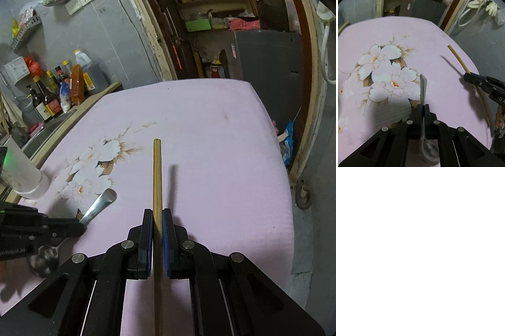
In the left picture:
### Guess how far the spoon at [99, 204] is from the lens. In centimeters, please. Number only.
18.2

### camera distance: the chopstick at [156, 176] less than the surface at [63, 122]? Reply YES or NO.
YES.

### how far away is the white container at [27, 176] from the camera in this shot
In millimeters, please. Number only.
207

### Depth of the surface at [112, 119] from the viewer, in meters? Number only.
0.332

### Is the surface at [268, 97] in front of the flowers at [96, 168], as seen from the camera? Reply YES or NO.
NO.

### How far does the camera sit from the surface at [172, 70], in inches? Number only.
24.0

